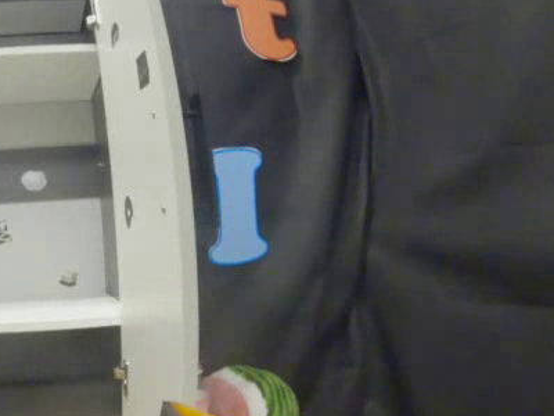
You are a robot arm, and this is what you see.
Query: Which has the lower depth value, the spot at pixel (64, 214) or the spot at pixel (179, 75)?
Result: the spot at pixel (64, 214)
Query: Which has the lower depth value, the spot at pixel (7, 146) or the spot at pixel (118, 103)?
Result: the spot at pixel (118, 103)
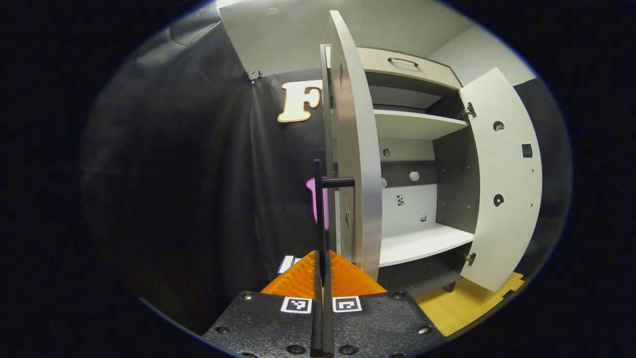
Query: Which has the lower depth value, the spot at pixel (314, 224) or the spot at pixel (444, 127)?
Result: the spot at pixel (444, 127)
Query: Which has the lower depth value, the spot at pixel (230, 213) or the spot at pixel (250, 121)?
Result: the spot at pixel (230, 213)
